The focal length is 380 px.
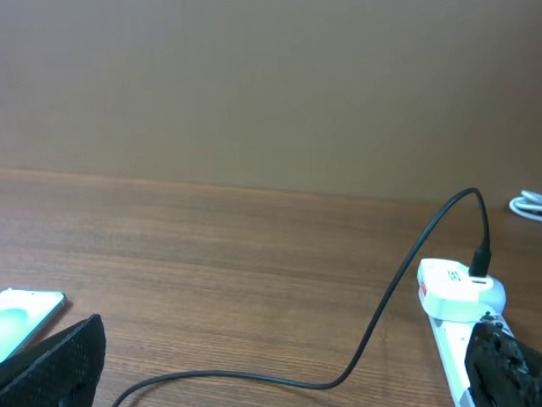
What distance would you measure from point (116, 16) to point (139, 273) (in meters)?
0.387

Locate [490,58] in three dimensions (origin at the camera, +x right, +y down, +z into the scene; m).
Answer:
(0.310, -0.205, 0.513)

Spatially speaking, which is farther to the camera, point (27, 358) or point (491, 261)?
point (491, 261)

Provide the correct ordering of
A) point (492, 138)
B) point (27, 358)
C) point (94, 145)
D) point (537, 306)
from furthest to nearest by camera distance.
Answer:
point (94, 145) → point (492, 138) → point (537, 306) → point (27, 358)

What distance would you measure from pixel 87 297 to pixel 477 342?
384 mm

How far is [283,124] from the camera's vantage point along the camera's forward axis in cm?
59.6

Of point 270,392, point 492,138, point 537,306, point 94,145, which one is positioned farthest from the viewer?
point 94,145

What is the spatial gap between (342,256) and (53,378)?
411 millimetres

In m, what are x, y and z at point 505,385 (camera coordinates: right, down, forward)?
(0.050, 0.039, 0.077)

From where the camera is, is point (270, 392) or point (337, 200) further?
point (337, 200)

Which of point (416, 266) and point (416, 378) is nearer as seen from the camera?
point (416, 378)

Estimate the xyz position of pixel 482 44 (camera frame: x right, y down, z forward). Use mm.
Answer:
(295, -222, 507)

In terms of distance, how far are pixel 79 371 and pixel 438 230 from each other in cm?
52.6

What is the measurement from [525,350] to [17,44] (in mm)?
744

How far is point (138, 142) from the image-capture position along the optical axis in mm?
643

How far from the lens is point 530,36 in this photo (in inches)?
19.43

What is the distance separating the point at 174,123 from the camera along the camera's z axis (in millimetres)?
620

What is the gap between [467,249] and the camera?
0.484 m

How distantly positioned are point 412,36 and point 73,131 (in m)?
0.563

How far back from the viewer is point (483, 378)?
0.280ft

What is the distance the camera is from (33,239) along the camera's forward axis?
48.2cm

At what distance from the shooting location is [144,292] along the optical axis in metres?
0.395

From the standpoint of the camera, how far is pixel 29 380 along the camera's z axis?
7.0cm
